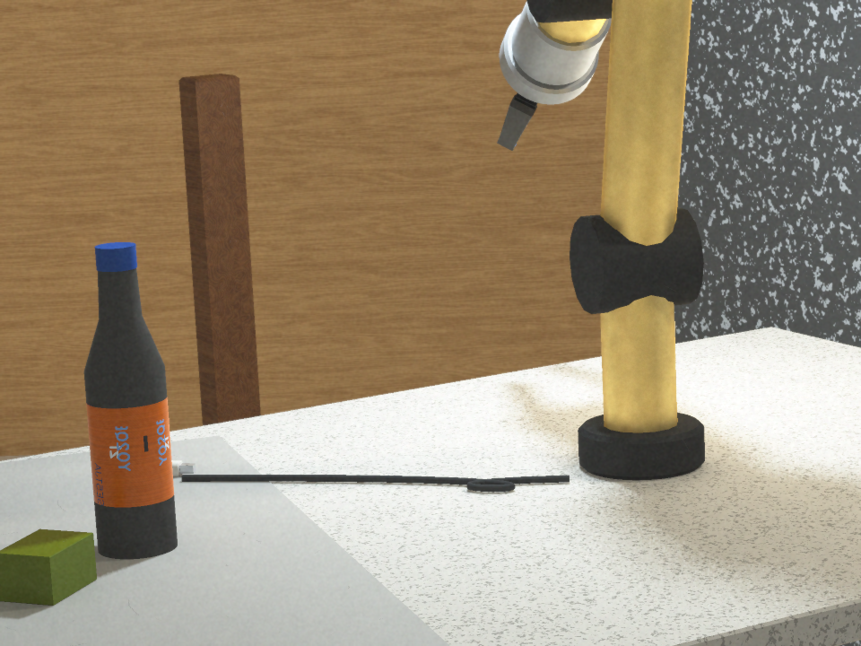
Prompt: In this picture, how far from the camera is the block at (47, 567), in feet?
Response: 5.3 feet

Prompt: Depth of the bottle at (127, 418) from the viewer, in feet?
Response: 5.5 feet

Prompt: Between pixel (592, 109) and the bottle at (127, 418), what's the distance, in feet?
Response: 11.9 feet

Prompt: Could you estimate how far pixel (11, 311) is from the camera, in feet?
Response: 17.7 feet

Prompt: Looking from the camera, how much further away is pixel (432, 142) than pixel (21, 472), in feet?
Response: 10.8 feet

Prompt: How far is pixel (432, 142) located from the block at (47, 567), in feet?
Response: 12.2 feet

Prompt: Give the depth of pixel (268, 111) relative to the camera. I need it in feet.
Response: 17.3 feet

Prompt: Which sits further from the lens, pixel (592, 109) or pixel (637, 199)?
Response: pixel (592, 109)

